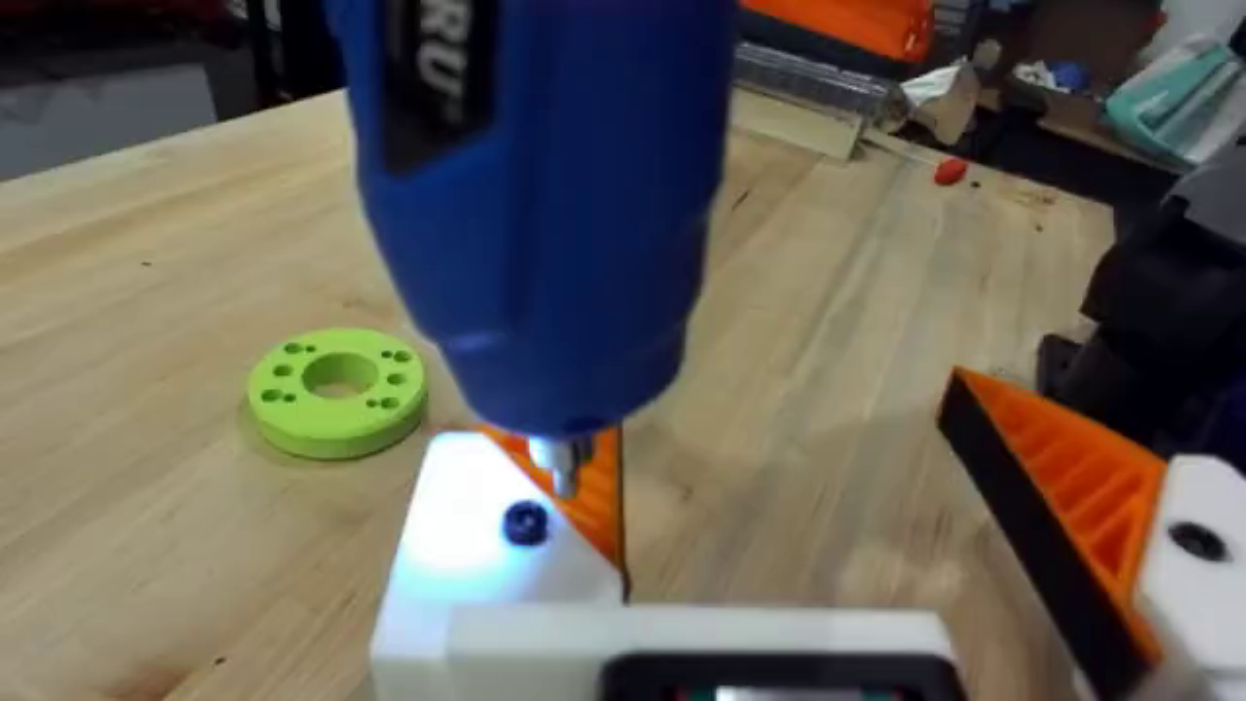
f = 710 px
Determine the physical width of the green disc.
Probably around 9 centimeters.

